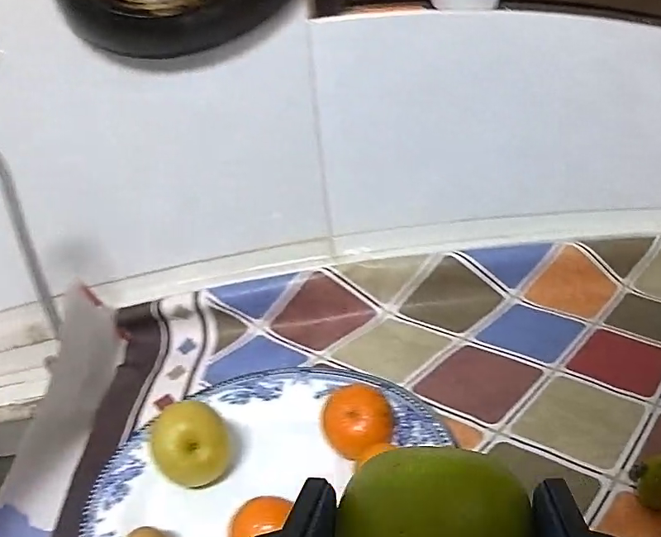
**Question:** Check whether the table located at column 606, row 370 lies at a greater depth than pixel column 363, row 220. Return a boolean.
**Answer:** false

**Question:** From this vantage point, how far off is pixel column 372, row 254? Roughly is fine.
**Answer:** Somewhere near 43 cm.

**Question:** distance from camera to pixel column 609, row 383? Roughly is fine.
**Answer:** I'd estimate 29 cm.

**Question:** So which is further, pixel column 312, row 535 or pixel column 508, row 71?
**Answer:** It's pixel column 508, row 71.

**Question:** is pixel column 335, row 129 closer than 90 cm to the camera
Return a boolean.
**Answer:** true

